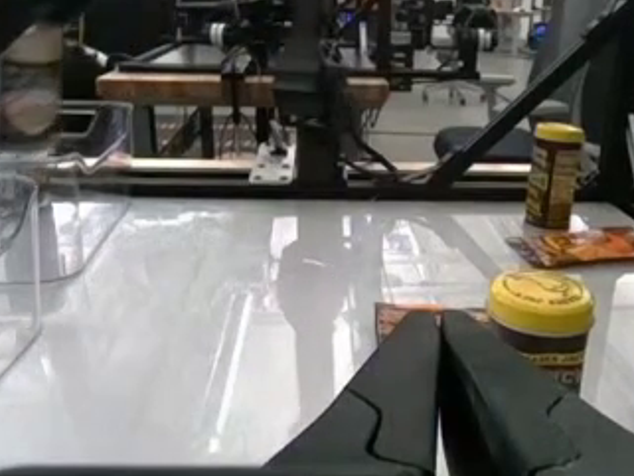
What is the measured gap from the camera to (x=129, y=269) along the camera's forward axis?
579mm

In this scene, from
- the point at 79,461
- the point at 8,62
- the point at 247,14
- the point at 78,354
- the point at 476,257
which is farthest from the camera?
the point at 247,14

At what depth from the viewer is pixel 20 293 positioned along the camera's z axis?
53.6 cm

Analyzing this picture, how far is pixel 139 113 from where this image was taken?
1.859 metres

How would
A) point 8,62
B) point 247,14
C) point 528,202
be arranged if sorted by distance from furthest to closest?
point 247,14
point 528,202
point 8,62

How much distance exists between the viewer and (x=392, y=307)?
477 millimetres

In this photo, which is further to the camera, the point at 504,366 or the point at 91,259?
the point at 91,259

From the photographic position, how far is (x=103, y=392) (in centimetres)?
40.8

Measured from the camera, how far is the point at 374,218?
0.696m

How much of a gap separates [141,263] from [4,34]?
0.691 feet

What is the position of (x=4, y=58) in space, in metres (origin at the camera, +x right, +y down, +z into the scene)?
(-0.239, -0.139, 0.516)

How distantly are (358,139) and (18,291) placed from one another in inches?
16.00

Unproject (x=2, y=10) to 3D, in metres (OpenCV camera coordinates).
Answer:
(-0.231, -0.169, 0.496)

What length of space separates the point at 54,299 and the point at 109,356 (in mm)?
113

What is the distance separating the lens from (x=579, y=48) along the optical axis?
69.1 centimetres

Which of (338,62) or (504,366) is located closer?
(504,366)

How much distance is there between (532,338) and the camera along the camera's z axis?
0.272 metres

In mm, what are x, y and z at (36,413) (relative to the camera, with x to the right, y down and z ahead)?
(-161, 102, 388)

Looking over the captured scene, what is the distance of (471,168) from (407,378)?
0.749 meters

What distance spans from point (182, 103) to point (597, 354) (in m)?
1.545

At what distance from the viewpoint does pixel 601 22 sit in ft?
2.244

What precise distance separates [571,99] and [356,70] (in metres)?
1.193

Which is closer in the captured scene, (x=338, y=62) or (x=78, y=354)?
(x=78, y=354)
